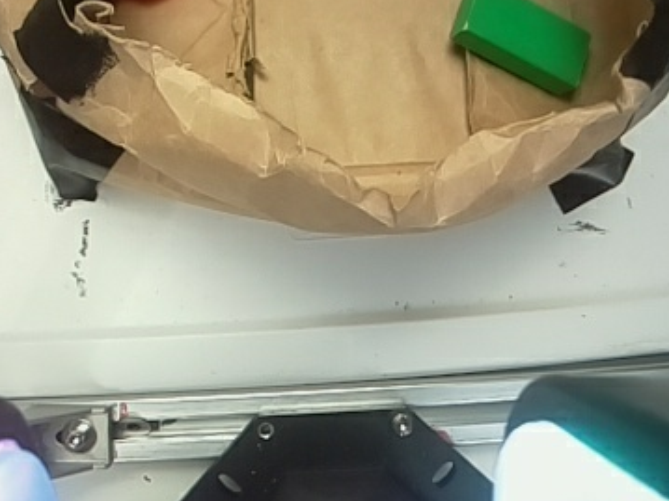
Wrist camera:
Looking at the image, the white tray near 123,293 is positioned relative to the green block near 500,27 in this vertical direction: down.
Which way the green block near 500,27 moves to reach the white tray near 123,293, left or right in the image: left.
